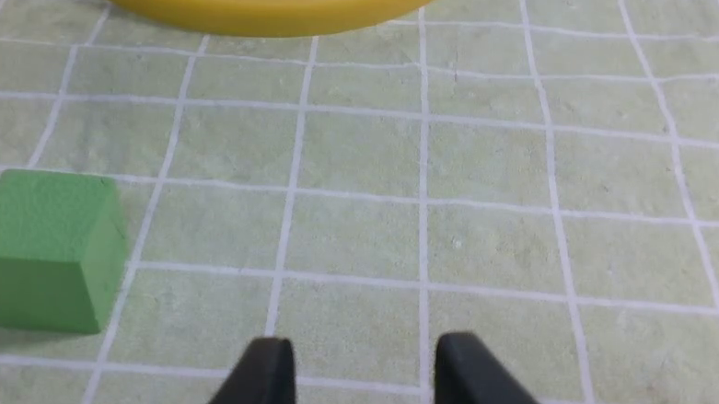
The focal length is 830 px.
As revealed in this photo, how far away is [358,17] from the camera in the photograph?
38.6cm

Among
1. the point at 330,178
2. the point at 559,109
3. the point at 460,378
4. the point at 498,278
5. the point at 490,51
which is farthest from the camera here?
the point at 490,51

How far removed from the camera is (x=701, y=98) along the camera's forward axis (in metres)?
0.36

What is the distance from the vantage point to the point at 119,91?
0.34 meters

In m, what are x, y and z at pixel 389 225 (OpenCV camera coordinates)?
(0.011, 0.008, 0.302)

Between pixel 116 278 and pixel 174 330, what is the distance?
27mm

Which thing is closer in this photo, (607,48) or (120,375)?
(120,375)

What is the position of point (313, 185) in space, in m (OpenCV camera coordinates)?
(-0.017, -0.006, 0.314)

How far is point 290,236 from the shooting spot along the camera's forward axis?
295 millimetres

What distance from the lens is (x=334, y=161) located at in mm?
324

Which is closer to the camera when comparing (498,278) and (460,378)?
(460,378)

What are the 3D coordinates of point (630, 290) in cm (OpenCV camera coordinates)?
(9.1, 3.0, 28.7)

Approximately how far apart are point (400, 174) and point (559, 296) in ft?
0.25

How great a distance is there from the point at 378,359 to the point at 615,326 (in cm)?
7.9

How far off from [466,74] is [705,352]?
15.6 cm

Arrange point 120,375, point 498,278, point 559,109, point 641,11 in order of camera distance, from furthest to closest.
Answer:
1. point 641,11
2. point 559,109
3. point 498,278
4. point 120,375

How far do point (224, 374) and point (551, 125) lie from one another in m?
0.17

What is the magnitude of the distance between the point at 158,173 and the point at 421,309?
0.11 m

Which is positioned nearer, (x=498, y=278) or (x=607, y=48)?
(x=498, y=278)

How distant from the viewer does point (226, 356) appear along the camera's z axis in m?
0.26

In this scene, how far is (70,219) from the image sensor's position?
247mm

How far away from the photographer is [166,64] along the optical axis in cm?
35.9

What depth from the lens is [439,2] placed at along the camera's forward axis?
41.1 centimetres
